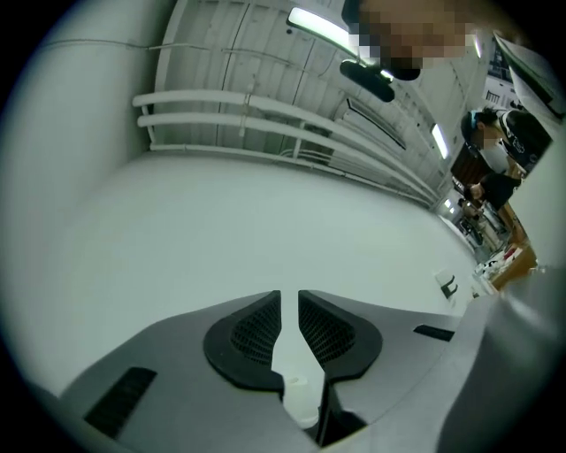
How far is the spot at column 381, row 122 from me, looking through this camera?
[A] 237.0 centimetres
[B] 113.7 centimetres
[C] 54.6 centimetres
[B]
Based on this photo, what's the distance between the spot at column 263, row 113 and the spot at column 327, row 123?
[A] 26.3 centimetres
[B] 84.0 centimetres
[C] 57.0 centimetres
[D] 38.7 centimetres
[C]
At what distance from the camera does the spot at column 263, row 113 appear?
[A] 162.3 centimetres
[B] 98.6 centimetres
[B]
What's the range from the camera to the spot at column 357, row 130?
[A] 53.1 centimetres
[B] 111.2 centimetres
[B]
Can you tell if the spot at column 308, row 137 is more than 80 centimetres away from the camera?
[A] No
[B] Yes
[B]
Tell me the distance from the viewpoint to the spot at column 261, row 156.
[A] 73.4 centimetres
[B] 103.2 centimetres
[B]
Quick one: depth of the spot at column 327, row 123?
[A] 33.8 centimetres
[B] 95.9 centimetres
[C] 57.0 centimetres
[B]
